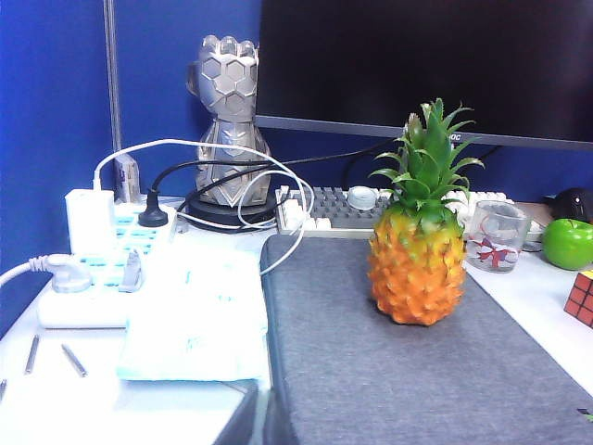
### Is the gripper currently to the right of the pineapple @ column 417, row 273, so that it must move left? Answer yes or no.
no

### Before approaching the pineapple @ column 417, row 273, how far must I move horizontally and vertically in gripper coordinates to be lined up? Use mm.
The gripper should go 119 mm right and 166 mm down.

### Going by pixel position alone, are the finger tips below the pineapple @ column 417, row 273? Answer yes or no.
Yes.

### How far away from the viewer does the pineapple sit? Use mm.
The camera is 417 mm from the pineapple.

